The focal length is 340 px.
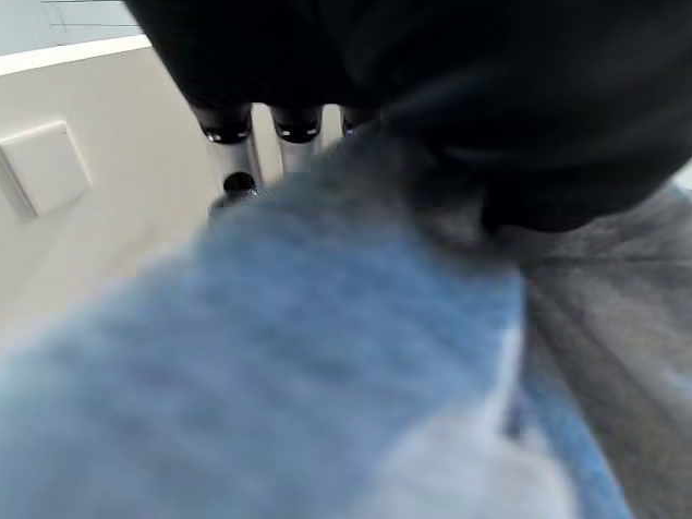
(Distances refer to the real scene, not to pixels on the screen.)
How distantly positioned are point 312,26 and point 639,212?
140 millimetres

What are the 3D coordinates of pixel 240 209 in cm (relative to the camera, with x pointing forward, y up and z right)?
(7.6, 1.1, -2.3)

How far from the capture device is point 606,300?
3.17 inches

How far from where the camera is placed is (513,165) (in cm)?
6.6

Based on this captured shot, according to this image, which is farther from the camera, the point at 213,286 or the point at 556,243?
the point at 556,243

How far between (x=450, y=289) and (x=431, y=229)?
15 mm

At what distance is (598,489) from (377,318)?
50 millimetres

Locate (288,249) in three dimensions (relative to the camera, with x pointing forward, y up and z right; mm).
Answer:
(69, 2, -12)

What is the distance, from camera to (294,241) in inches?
2.76

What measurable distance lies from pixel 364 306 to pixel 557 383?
4.7 centimetres

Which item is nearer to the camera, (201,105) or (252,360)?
(252,360)

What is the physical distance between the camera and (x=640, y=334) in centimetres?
7.5

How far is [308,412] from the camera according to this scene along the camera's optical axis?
5.5cm

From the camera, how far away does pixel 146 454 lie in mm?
50

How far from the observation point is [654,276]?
82 mm

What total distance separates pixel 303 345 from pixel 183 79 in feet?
0.204

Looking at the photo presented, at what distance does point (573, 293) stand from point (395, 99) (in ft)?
0.204

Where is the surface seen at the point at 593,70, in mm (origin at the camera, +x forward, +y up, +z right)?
(51, 27, 36)

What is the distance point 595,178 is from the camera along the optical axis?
66 millimetres

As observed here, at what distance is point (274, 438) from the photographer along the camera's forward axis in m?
0.052

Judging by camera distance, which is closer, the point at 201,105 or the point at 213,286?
the point at 213,286
